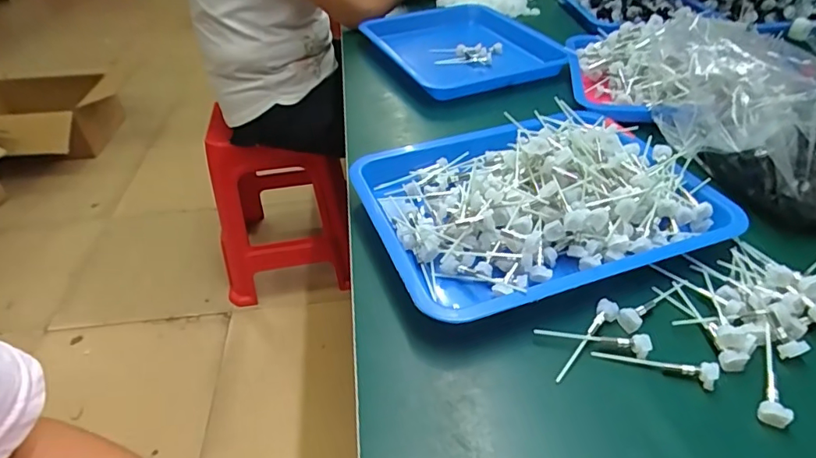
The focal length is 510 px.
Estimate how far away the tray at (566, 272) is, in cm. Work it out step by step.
Endpoints: (411, 299), (731, 199)
True size: about 34.1 cm
Apparent size = sqrt((731 - 411)^2 + (299 - 199)^2) = 335 px
Distance from the camera = focal length * true size / apparent size = 510 * 34.1 / 335 = 51.9 cm
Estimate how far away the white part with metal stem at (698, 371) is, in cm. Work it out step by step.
Endpoints: (592, 356), (719, 368)
True size: about 9.6 cm
Apparent size = sqrt((719 - 592)^2 + (368 - 356)^2) = 128 px
Distance from the camera = focal length * true size / apparent size = 510 * 9.6 / 128 = 38.2 cm
